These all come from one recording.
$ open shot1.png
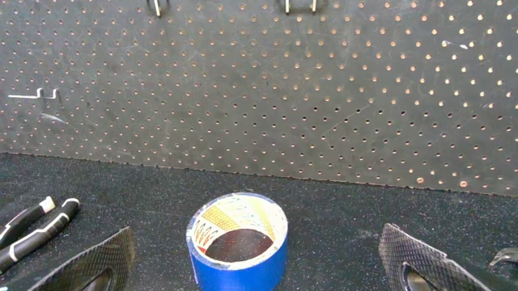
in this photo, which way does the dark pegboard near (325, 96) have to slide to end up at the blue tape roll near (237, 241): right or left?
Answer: Left.
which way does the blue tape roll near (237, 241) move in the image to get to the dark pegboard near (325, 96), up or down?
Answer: Up.
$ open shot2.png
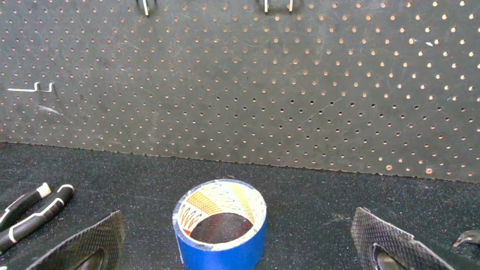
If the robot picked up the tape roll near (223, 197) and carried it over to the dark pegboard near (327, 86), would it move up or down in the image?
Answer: Up.
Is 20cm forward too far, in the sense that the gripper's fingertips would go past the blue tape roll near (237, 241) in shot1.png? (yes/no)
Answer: Yes.
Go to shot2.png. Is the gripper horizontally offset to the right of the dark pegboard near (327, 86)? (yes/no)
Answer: No.
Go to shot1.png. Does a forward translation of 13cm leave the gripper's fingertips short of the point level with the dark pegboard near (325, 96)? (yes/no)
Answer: Yes.
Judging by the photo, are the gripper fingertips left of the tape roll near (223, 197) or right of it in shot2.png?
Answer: Right.
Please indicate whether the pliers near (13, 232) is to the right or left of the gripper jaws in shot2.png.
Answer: Left.
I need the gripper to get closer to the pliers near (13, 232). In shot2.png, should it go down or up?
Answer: Down.
